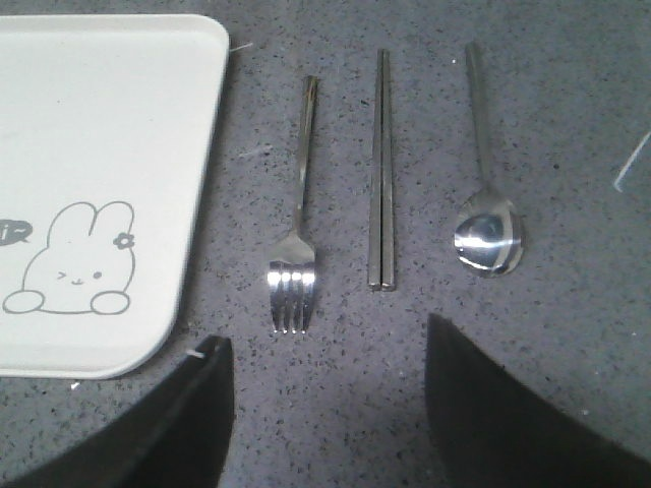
Estimate depth: point (x=428, y=90).
=> 13.2 in.
Estimate depth: point (x=547, y=51).
=> 13.8 in.
Estimate depth: point (x=205, y=128).
=> 12.7 in.
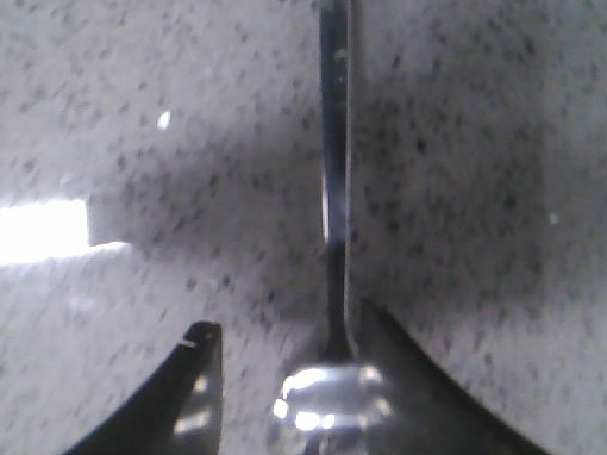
Estimate depth: point (x=394, y=161).
=> 5.7 in.
Estimate depth: point (x=595, y=278).
=> 6.2 in.
Estimate depth: point (x=439, y=228).
=> 5.9 in.
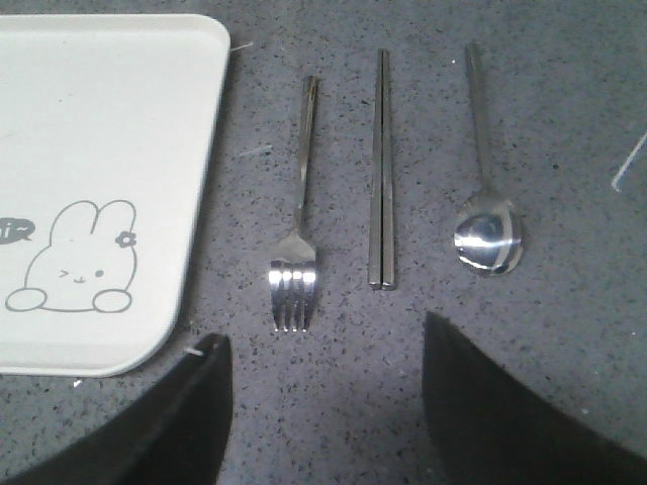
Estimate depth: point (x=333, y=308).
=> 10.2 in.
Estimate depth: point (x=465, y=88).
=> 13.2 in.
Estimate depth: point (x=22, y=243).
=> 11.2 in.
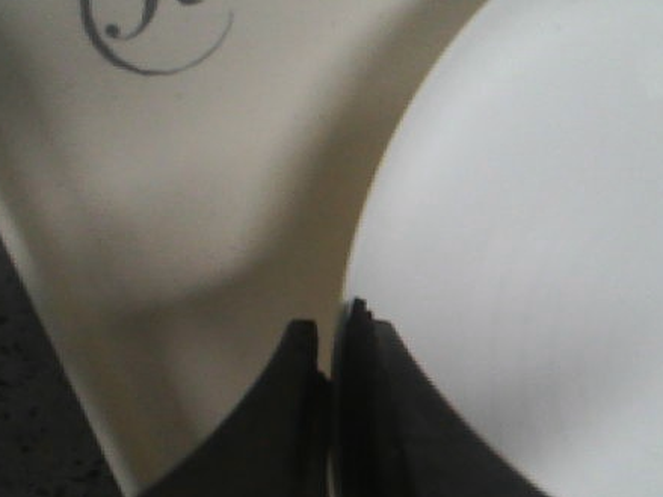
Estimate depth: point (x=59, y=402).
=> 5.4 in.
Estimate depth: point (x=363, y=432).
=> 4.2 in.
Estimate depth: point (x=391, y=296).
=> 6.2 in.
